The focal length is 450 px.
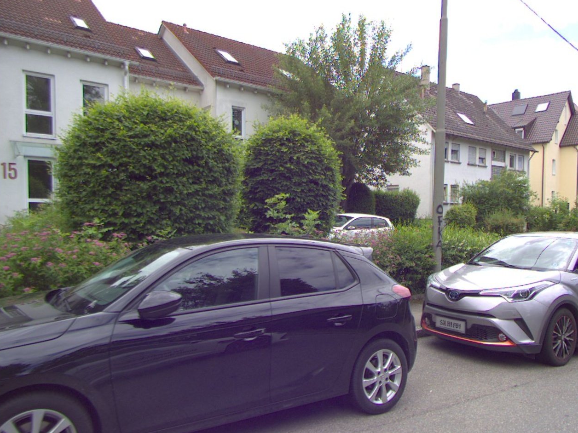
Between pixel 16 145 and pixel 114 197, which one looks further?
pixel 16 145

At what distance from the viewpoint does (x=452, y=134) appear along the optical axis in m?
31.8

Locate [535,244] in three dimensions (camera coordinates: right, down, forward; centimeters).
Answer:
(393, 43, 712)

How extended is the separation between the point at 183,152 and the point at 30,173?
1413cm

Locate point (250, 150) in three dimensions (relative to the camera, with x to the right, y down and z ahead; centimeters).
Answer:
(-84, -136, 975)

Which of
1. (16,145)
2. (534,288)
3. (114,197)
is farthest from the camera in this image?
(16,145)

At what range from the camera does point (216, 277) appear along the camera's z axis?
4.28 meters

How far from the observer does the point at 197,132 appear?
23.9ft

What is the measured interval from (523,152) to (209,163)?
124 feet

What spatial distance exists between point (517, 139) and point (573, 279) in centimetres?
3587

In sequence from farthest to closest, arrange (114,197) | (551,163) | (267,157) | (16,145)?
(551,163), (16,145), (267,157), (114,197)

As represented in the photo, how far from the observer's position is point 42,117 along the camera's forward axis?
19.2m

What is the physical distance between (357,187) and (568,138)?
32523 millimetres

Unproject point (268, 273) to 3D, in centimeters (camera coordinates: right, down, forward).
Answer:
(-15, 40, 329)

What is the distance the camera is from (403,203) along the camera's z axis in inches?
942

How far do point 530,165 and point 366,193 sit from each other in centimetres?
2847

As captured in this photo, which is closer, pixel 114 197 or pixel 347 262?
pixel 347 262

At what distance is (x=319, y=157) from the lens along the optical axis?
31.8 ft

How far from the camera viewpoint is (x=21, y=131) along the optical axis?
50.2 feet

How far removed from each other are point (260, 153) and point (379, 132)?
12808mm

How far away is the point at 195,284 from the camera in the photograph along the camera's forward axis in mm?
4448

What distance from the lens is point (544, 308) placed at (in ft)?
16.7

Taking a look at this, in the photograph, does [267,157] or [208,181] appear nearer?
[208,181]
